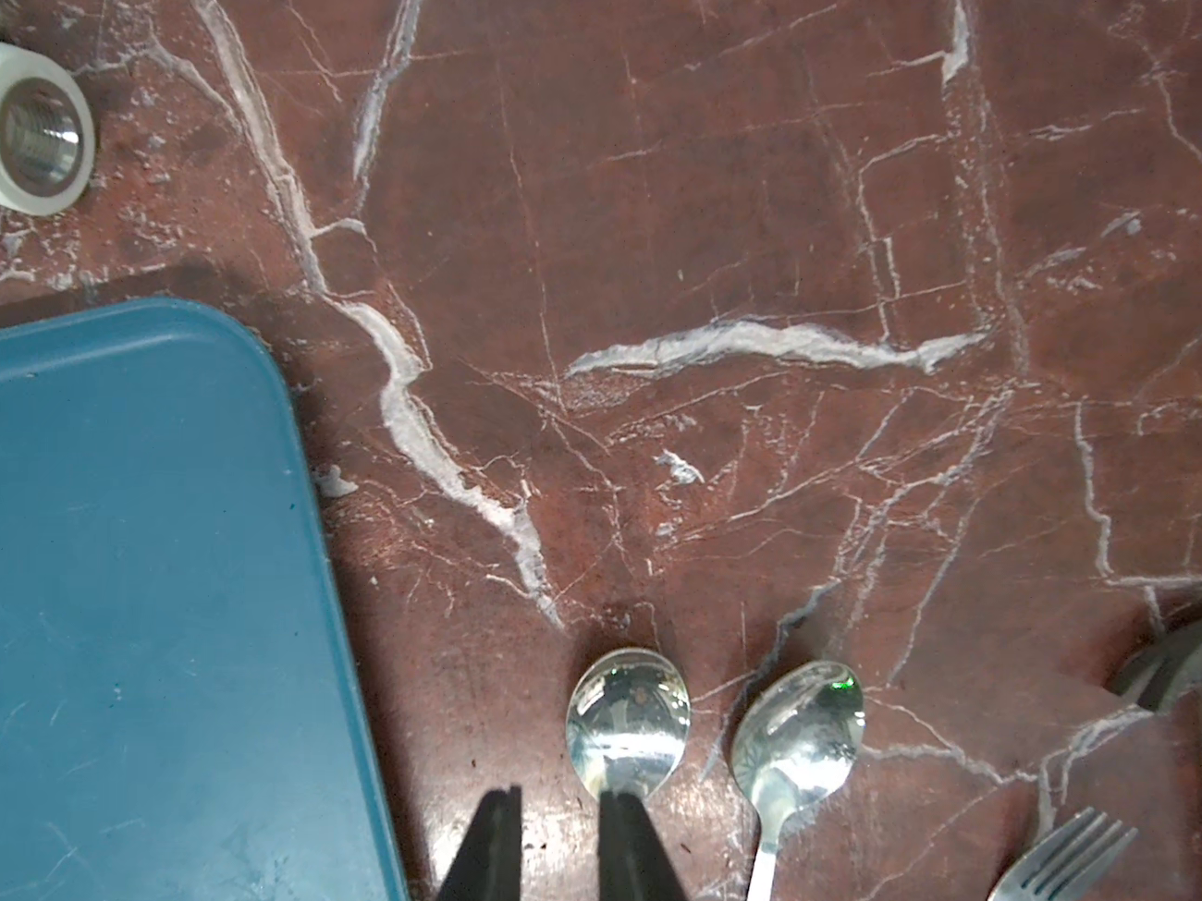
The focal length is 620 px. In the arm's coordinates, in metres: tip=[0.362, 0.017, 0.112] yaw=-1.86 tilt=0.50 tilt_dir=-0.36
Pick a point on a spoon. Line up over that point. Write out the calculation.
Spoon: pixel (629, 715)
Where the gripper would land: (560, 826)
Offset right in the image ≈ 0.021 m
Offset up in the image ≈ -0.008 m (measured parallel to the ground, though from here the point appears above the landing spot)
Image right, in the arm's axes = (cos(yaw), sin(yaw)) = (cos(-1.86), sin(-1.86)) = (-0.285, -0.958)
Image up, in the arm's axes = (-sin(yaw), cos(yaw)) = (0.958, -0.285)
Move = offset right × image right + offset up × image up = 0.021 × (-0.285, -0.958) + (-0.008) × (0.958, -0.285) = (-0.014, -0.018) m
New position = tip + move = (0.362, 0.017) + (-0.014, -0.018) = (0.348, -0.001) m
Length of the move = √((-0.014)² + (-0.018)²) = 0.023 m
Already lined up (within 0.02 m)? 0.023 ≥ 0.02, so no
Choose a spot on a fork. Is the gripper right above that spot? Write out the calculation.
Fork: pixel (1036, 892)
Where the gripper would land: (560, 826)
Offset right in the image ≈ 0.156 m
Offset up in the image ≈ -0.069 m
Image right, in the arm's axes = (cos(yaw), sin(yaw)) = (cos(-1.86), sin(-1.86)) = (-0.285, -0.958)
Image up, in the arm's axes = (-sin(yaw), cos(yaw)) = (0.958, -0.285)
Move = offset right × image right + offset up × image up = 0.156 × (-0.285, -0.958) + (-0.069) × (0.958, -0.285) = (-0.111, -0.130) m
New position = tip + move = (0.362, 0.017) + (-0.111, -0.130) = (0.251, -0.113) m
Length of the move = √((-0.111)² + (-0.130)²) = 0.171 m
Lined up (within 0.02 m)? 0.171 ≥ 0.02, so no
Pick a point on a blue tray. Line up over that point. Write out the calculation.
Blue tray: pixel (37, 808)
Where the gripper would land: (560, 826)
Offset right in the image ≈ -0.149 m
Offset up in the image ≈ -0.041 m (measured parallel to the ground, though from here the point appears above the landing spot)
Image right, in the arm's axes = (cos(yaw), sin(yaw)) = (cos(-1.86), sin(-1.86)) = (-0.285, -0.958)
Image up, in the arm's axes = (-sin(yaw), cos(yaw)) = (0.958, -0.285)
Move = offset right × image right + offset up × image up = -0.149 × (-0.285, -0.958) + (-0.041) × (0.958, -0.285) = (0.003, 0.154) m
New position = tip + move = (0.362, 0.017) + (0.003, 0.154) = (0.365, 0.171) m
Length of the move = √(0.003² + 0.154²) = 0.154 m
Already lined up (within 0.02 m)? 0.154 ≥ 0.02, so no
